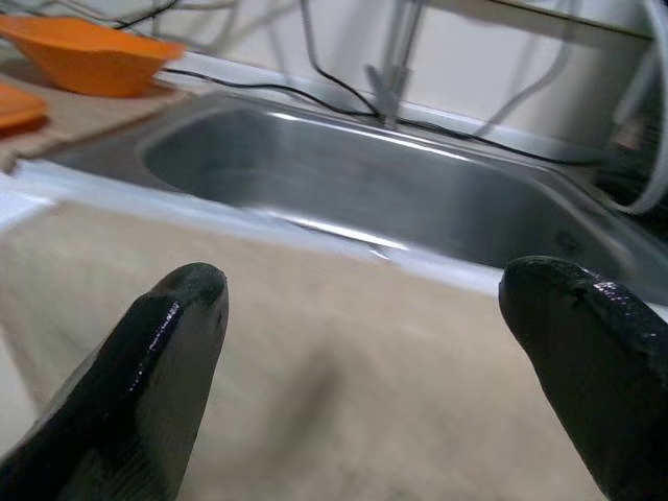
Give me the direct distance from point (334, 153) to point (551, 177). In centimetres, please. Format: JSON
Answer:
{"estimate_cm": 32.1}
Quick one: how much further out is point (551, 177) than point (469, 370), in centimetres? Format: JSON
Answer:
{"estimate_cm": 41.1}
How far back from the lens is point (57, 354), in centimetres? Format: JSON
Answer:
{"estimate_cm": 21.8}
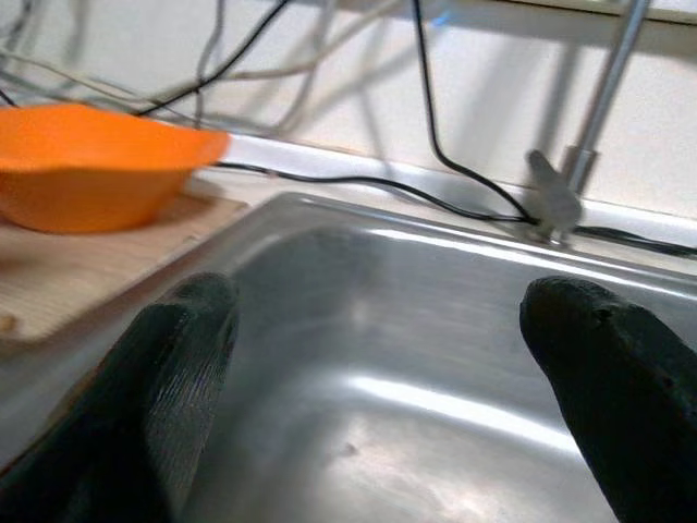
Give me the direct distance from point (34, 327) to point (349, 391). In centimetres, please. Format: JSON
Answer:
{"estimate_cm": 29.8}
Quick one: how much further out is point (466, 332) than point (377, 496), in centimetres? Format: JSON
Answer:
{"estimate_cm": 7.0}
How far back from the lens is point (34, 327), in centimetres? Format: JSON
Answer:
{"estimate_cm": 18.9}
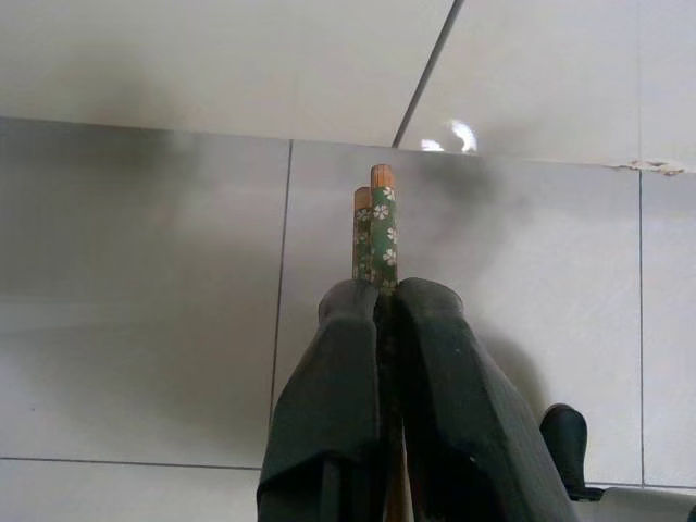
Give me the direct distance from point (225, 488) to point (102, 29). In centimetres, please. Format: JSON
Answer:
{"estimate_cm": 61.0}
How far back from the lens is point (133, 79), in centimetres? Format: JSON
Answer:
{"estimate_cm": 49.3}
